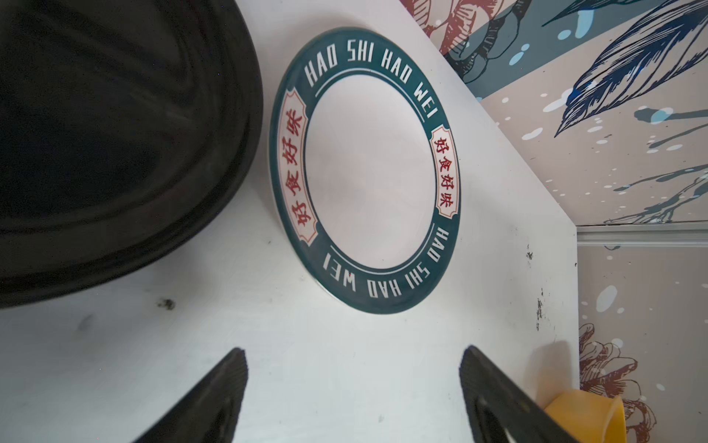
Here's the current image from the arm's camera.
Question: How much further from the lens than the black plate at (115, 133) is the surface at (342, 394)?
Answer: The surface at (342, 394) is more remote from the camera than the black plate at (115, 133) by 6.6 centimetres.

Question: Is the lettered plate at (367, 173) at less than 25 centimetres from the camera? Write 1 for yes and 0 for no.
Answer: 1

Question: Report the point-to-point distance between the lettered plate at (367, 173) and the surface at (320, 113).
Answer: The straight-line distance between the lettered plate at (367, 173) and the surface at (320, 113) is 5.0 centimetres.

